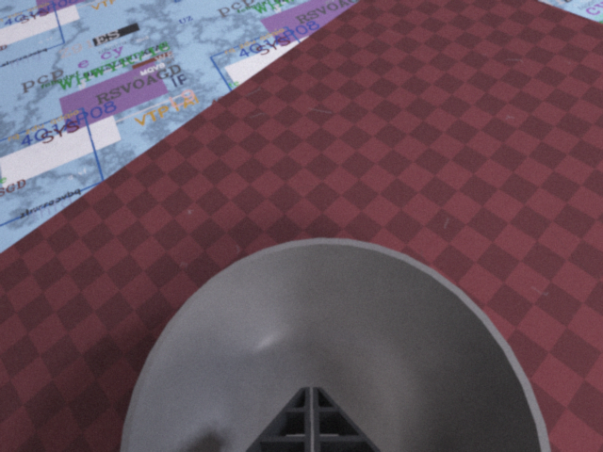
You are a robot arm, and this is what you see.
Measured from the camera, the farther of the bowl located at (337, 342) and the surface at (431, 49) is the surface at (431, 49).
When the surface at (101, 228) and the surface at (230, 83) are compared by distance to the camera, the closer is the surface at (101, 228).
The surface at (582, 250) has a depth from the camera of 19.0 cm.
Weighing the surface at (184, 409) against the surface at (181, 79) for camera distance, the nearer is the surface at (184, 409).
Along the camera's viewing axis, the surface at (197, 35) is 31.4 cm out.
